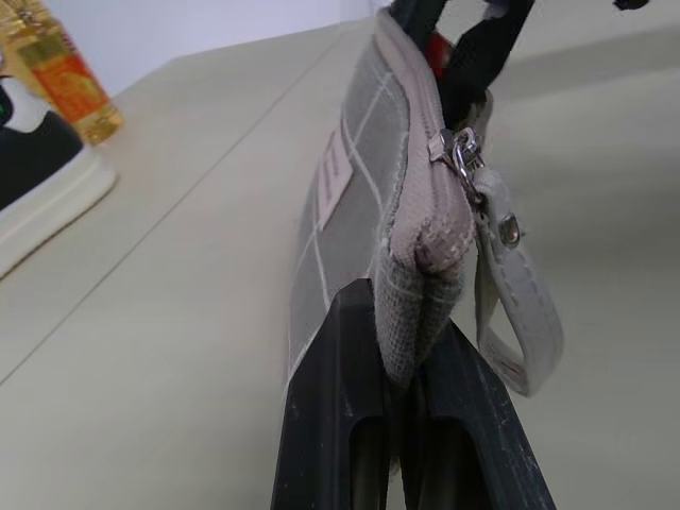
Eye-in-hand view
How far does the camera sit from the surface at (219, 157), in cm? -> 36.3 cm
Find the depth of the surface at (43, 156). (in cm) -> 32.9 cm
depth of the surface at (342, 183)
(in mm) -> 153 mm
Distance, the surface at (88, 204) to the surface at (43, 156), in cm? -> 4.9 cm
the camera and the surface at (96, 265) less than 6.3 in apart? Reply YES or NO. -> NO
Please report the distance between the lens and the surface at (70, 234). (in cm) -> 33.9 cm
